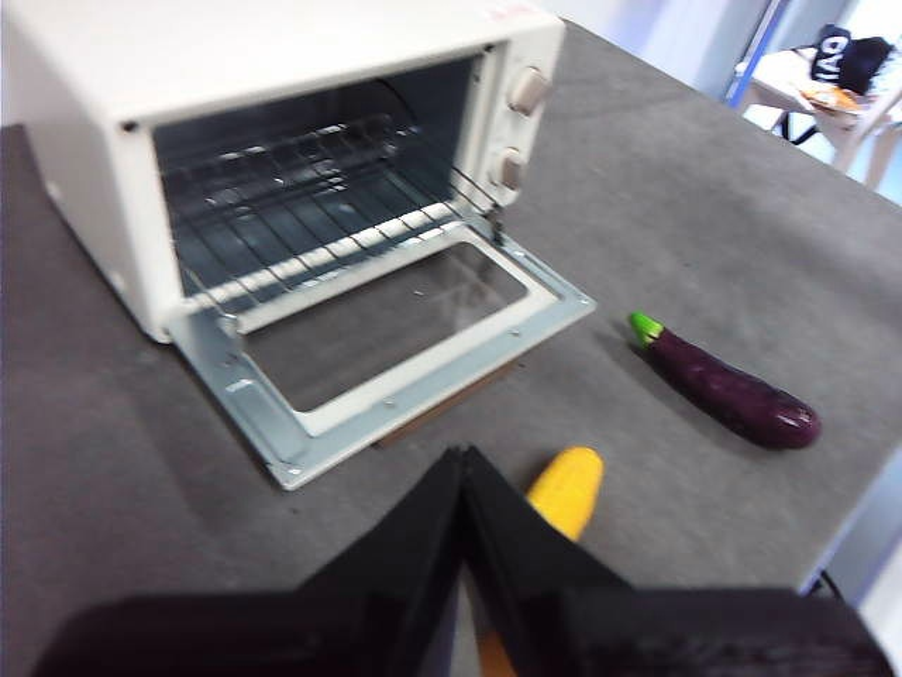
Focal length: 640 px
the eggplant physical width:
4.1cm
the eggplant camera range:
49.8cm
